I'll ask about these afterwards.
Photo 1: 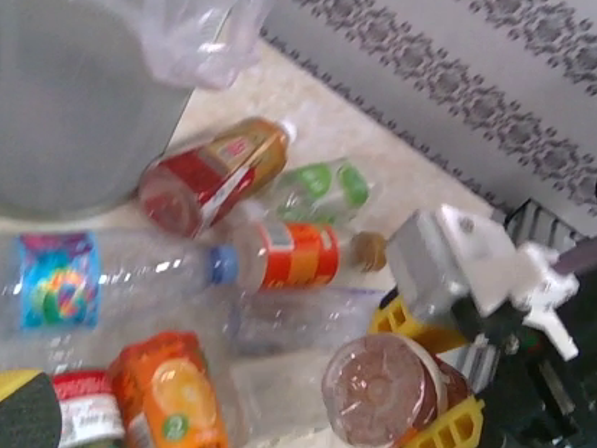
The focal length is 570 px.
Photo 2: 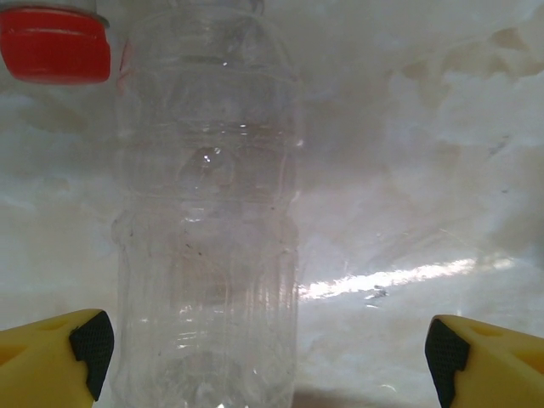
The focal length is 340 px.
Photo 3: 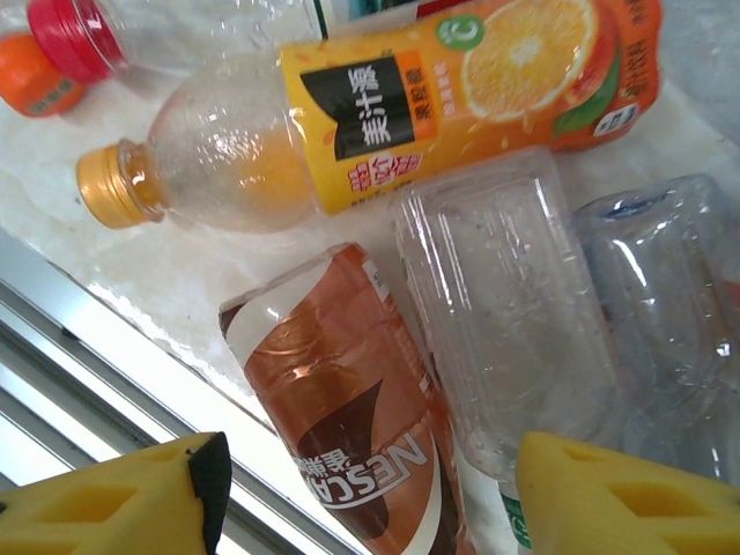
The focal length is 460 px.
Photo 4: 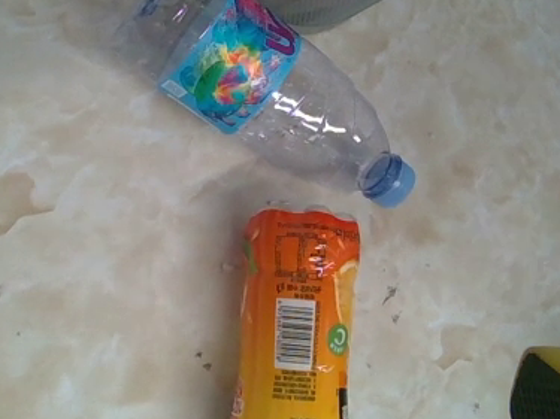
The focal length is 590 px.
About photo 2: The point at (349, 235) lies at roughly 15.4cm from the camera.
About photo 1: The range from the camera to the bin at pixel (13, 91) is 35.8cm.
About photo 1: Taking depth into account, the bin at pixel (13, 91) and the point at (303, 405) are 30.8cm apart.
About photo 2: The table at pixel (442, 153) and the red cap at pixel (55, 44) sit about 14.8cm from each other.
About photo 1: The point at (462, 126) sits 77.5cm from the camera.
